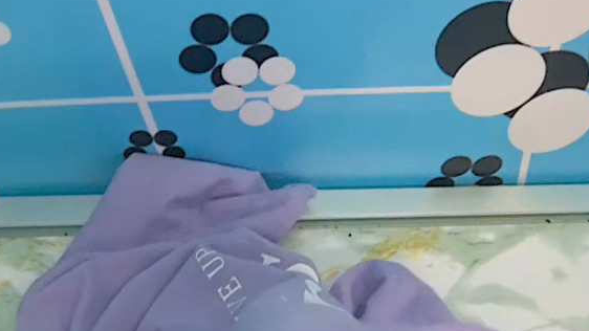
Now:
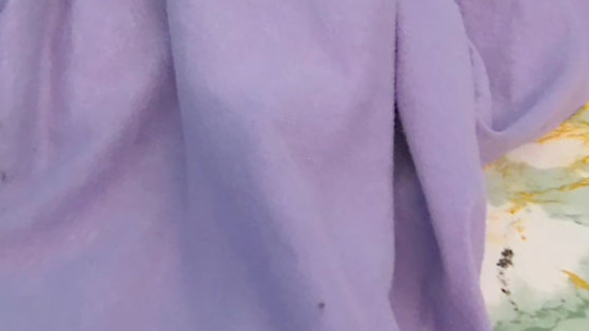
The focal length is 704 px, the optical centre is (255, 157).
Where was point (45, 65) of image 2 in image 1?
out of view
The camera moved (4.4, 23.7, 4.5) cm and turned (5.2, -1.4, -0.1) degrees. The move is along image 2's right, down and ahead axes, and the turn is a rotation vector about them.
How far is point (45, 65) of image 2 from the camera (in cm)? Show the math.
In image 1: out of view, so can't triangulate
Depth by eye ≈ 19.0 cm
